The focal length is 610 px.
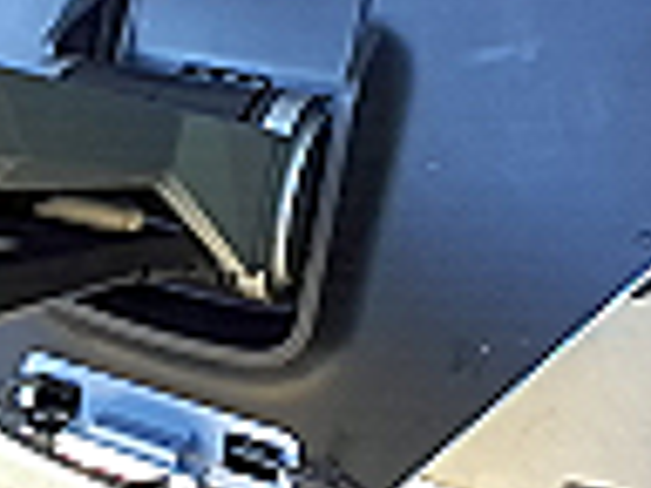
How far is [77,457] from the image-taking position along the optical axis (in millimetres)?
480

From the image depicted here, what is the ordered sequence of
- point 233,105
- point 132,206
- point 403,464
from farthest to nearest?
point 403,464 > point 233,105 > point 132,206

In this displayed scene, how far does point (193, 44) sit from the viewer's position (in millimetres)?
427

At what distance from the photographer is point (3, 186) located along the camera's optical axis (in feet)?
0.522

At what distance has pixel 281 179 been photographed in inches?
12.54

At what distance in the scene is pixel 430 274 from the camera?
1.260 feet

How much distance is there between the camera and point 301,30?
0.398 meters

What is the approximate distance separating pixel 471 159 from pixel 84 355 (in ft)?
1.066

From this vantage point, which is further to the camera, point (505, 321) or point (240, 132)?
point (505, 321)

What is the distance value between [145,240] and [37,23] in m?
0.292

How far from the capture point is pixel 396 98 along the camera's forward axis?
1.240 ft

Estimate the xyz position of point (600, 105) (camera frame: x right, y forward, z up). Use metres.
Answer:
(0.156, 0.358, 0.080)

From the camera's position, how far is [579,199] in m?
0.365

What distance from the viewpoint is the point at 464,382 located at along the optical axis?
389 mm

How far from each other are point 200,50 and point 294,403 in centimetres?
25.5

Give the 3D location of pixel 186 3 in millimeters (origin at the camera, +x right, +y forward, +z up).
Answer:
(-100, 427, 173)

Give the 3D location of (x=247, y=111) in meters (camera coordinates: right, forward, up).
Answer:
(-0.043, 0.332, 0.073)

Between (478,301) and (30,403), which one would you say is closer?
(478,301)

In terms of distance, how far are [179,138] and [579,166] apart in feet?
0.784

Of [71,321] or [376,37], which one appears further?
[71,321]

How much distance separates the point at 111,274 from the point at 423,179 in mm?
211

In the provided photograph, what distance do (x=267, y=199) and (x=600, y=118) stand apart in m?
0.198

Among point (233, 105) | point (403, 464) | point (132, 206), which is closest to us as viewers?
point (132, 206)
